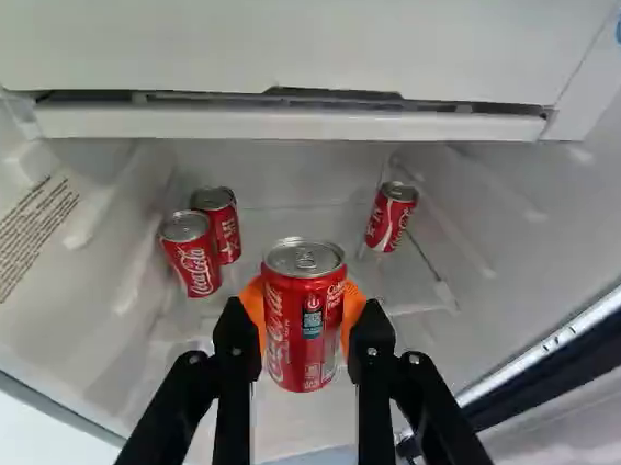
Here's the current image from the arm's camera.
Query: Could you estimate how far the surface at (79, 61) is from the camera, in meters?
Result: 0.122 meters
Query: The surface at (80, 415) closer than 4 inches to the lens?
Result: nope
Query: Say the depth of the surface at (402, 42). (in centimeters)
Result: 14.5 centimeters
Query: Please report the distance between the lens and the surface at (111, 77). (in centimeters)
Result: 12.8 centimeters
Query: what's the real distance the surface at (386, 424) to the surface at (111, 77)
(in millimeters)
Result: 195 millimeters
